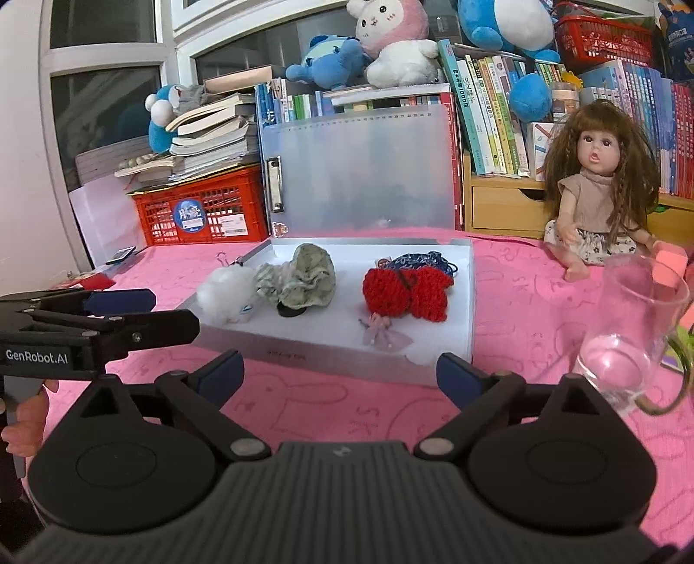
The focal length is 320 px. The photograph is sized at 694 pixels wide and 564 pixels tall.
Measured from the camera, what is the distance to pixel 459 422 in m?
0.064

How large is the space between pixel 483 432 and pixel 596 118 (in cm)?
46.6

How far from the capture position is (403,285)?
292 millimetres

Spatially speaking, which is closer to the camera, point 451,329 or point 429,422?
point 429,422

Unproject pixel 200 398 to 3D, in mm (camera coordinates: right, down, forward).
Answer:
(-36, 31, 73)

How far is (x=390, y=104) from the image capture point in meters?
0.503

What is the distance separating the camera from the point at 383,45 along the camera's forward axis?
0.505 meters

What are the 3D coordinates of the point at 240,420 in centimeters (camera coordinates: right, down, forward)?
(-8.1, 11.2, 22.6)

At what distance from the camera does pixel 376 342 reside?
286mm

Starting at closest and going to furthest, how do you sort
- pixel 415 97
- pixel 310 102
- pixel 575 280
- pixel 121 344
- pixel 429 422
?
pixel 121 344, pixel 429 422, pixel 575 280, pixel 415 97, pixel 310 102

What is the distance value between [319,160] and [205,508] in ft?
1.803

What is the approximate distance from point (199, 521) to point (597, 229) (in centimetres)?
50.0

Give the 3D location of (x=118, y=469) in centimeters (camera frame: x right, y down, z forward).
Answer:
(-4.2, 3.6, 4.1)

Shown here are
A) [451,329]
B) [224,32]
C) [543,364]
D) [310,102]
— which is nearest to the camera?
[543,364]

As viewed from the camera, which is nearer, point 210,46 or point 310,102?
point 310,102

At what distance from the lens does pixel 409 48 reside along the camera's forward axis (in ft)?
1.557

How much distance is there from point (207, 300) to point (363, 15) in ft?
2.005

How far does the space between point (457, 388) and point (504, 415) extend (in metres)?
0.038

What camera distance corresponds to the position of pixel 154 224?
714mm

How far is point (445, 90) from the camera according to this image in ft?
1.443

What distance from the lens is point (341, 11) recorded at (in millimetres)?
591

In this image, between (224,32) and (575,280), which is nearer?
(575,280)

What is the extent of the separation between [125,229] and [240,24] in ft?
2.044
